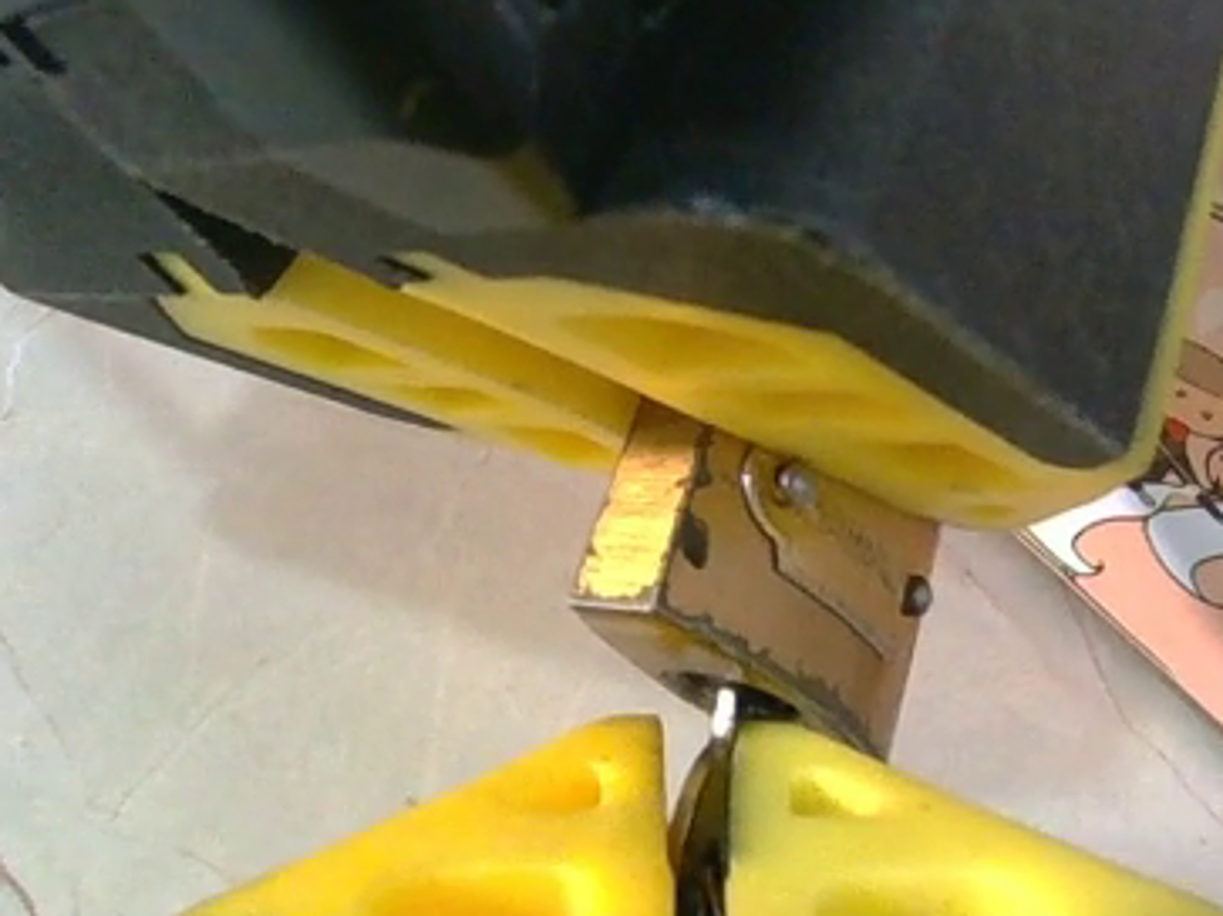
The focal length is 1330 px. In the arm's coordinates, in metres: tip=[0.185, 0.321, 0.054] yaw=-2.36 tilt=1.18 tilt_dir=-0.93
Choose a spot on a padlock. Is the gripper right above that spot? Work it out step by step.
Padlock: at (753, 570)
Spot straight below the gripper: (699, 796)
Error right in the picture: about -0.003 m
Error up in the picture: about 0.007 m
Picture right, in the arm's axes = (cos(yaw), sin(yaw)) = (cos(-2.36), sin(-2.36)) = (-0.710, -0.704)
Picture up, in the arm's axes = (-sin(yaw), cos(yaw)) = (0.704, -0.710)
Move = error right * picture right + error up * picture up = -0.003 * (-0.710, -0.704) + 0.007 * (0.704, -0.710) = (0.007, -0.003) m
Target = tip + move = (0.185, 0.321) + (0.007, -0.003) = (0.192, 0.318) m
Length of the move = sqrt(0.007^2 + (-0.003)^2) = 0.008 m
Lined up (within 0.02 m)? 0.008 < 0.02, so yes
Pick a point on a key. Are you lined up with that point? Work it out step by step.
Key: at (699, 867)
Spot straight below the gripper: (699, 796)
Error right in the picture: about -0.004 m
Error up in the picture: about -0.009 m
Picture right, in the arm's axes = (cos(yaw), sin(yaw)) = (cos(-2.36), sin(-2.36)) = (-0.710, -0.704)
Picture up, in the arm's axes = (-sin(yaw), cos(yaw)) = (0.704, -0.710)
Move = error right * picture right + error up * picture up = -0.004 * (-0.710, -0.704) + (-0.009) * (0.704, -0.710) = (-0.003, 0.009) m
Target = tip + move = (0.185, 0.321) + (-0.003, 0.009) = (0.182, 0.330) m
Length of the move = sqrt((-0.003)^2 + 0.009^2) = 0.009 m
Lined up (within 0.02 m)? 0.009 < 0.02, so yes
